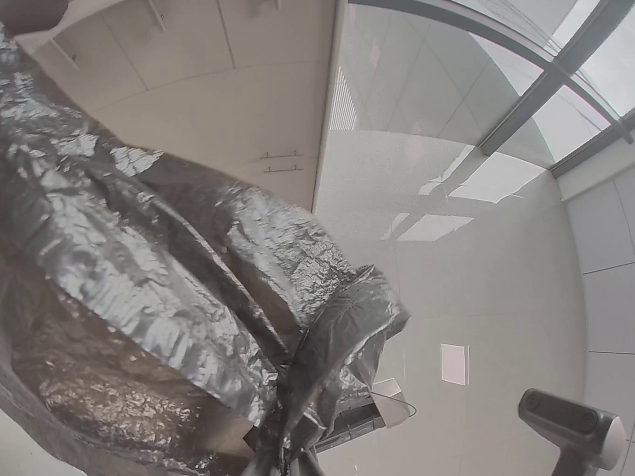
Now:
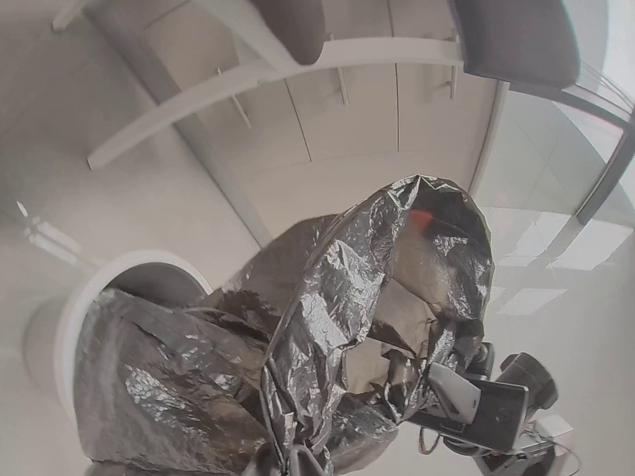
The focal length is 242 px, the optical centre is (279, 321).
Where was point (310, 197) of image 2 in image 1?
[158, 126]
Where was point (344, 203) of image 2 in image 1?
[194, 128]
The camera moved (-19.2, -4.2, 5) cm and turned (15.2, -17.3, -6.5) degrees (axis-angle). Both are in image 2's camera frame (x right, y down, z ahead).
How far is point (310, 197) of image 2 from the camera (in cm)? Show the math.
Same point in image 1: (158, 126)
Lens distortion: too large to triangulate
Depth ~ 68.0 cm
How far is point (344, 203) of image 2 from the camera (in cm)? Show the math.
Same point in image 1: (194, 128)
Lens distortion: too large to triangulate
Depth ~ 68.6 cm
